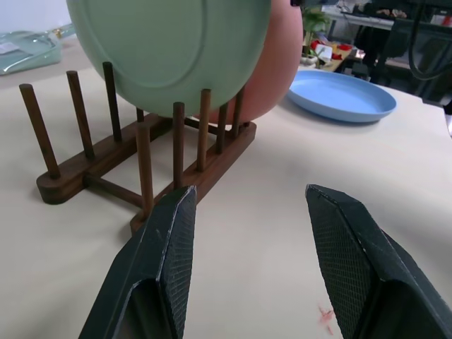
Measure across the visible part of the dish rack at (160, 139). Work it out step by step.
True size ≈ 22.6 cm
Edge pixels: (44, 160), (253, 123)
Apparent size = √((253 − 44)² + (160 − 123)²) = 212 px
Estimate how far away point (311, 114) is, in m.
0.45
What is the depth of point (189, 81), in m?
0.22
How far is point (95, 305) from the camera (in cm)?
5.7
